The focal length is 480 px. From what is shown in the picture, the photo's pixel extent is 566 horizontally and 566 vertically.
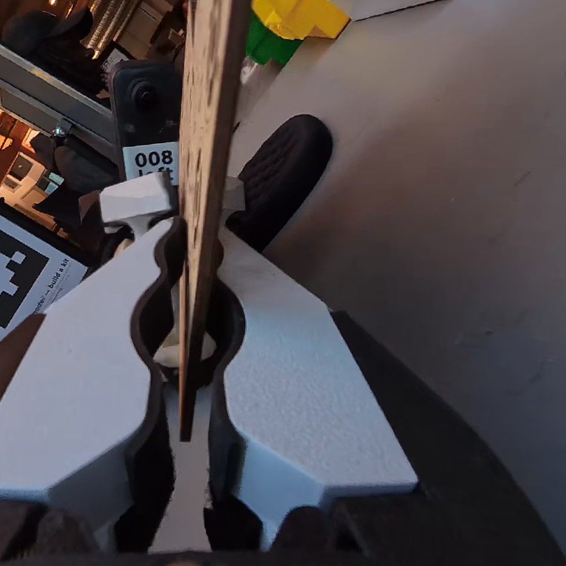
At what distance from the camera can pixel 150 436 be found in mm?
70

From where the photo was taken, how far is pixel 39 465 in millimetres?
63

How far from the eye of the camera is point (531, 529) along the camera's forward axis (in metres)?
0.068

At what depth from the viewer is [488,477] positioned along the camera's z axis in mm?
73

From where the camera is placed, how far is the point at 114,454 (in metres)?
0.066

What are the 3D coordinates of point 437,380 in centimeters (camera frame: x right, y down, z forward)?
(4.2, 2.7, 15.0)

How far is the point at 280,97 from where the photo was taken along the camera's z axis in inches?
21.61

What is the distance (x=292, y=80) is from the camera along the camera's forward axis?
548 millimetres

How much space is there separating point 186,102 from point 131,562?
4.51 inches

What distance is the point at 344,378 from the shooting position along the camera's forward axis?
85mm

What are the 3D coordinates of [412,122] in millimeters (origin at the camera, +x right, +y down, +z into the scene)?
(61, -81, 250)

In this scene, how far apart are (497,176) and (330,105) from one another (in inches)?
9.00

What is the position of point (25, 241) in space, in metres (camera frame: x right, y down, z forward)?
(-0.470, -0.075, 0.791)

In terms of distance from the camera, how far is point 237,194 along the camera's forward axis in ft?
0.649
